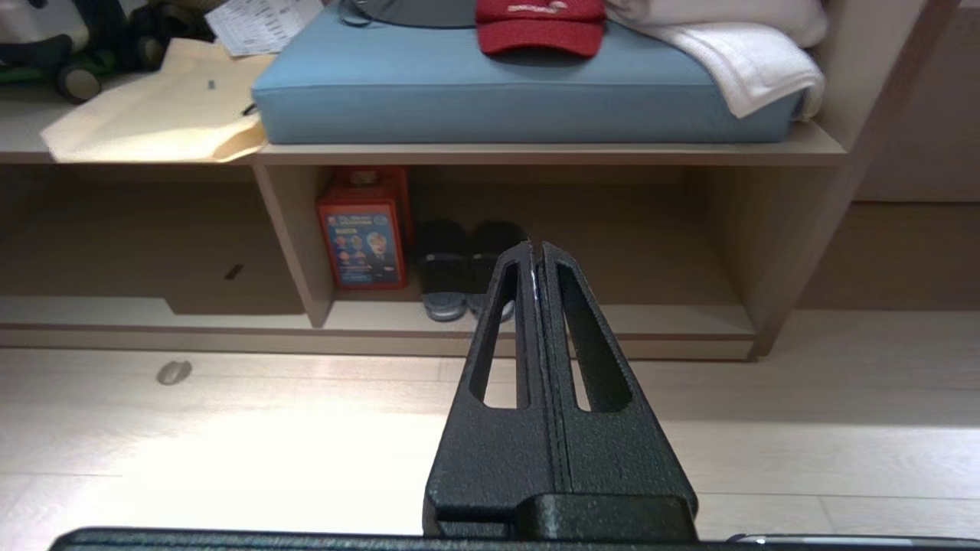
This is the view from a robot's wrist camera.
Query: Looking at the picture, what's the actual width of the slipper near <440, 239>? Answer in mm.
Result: It measures about 98 millimetres.
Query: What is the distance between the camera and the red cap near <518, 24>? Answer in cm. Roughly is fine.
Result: 67 centimetres, roughly.
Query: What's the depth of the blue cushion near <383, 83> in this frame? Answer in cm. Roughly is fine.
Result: 64 centimetres from the camera.
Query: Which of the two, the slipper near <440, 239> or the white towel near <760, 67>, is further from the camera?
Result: I'd go with the slipper.
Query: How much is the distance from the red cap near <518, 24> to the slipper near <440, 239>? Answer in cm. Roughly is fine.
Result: Best guess: 47 centimetres.
